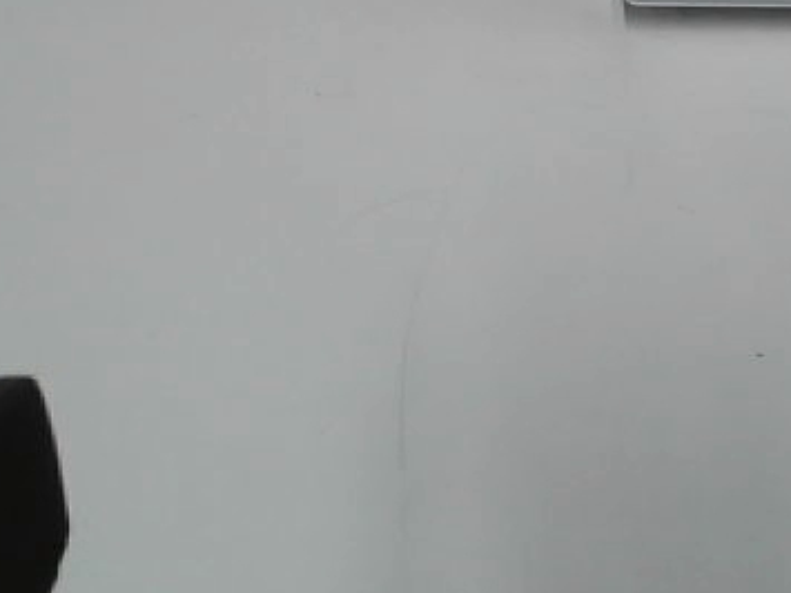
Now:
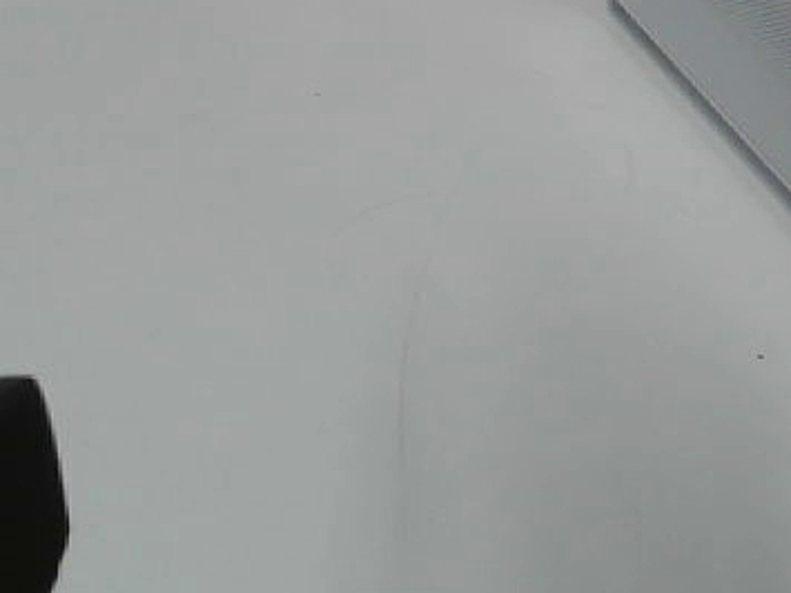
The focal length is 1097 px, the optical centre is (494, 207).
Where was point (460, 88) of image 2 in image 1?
[459, 87]
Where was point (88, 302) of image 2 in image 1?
[87, 300]
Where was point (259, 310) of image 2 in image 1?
[259, 309]
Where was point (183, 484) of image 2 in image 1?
[183, 483]
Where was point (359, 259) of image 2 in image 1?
[359, 258]
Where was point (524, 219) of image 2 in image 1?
[524, 218]
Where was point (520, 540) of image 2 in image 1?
[519, 538]
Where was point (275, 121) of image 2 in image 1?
[274, 120]
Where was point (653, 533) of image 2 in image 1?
[653, 532]
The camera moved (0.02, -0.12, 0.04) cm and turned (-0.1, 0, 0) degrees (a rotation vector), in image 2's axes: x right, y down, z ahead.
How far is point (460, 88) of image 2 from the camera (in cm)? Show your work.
In image 1: (459, 87)
Lens distortion: small
With the camera's turn undone = (459, 87) rotated by (0.1, 0, 0) degrees = (459, 85)
Disparity in y = 85 − 88 = -3 px, too small to triangulate
Depth by eye ≈ 51.3 cm
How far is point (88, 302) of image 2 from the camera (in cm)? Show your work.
In image 1: (87, 300)
Lens distortion: small
With the camera's turn undone = (87, 300) rotated by (0.1, 0, 0) degrees = (87, 298)
Disparity in y = 298 − 302 = -4 px, too small to triangulate
Depth by eye ≈ 43.8 cm
